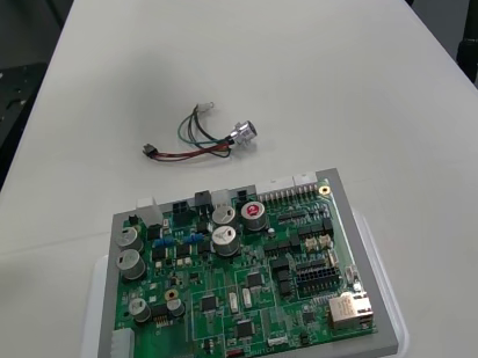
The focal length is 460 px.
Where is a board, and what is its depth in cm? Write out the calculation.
Location: (298, 278)
Endpoints: (117, 297), (351, 252)
Span in the image = sqrt((351 - 117)^2 + (297 - 252)^2) = 238 px
Physical span ≈ 17.0 cm
Distance from the camera = focal length * physical span / span in the image = 460 * 17.0 / 238 = 32.9 cm
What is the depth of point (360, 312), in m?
0.278
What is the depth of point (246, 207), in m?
0.343
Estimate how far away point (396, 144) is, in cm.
60.1
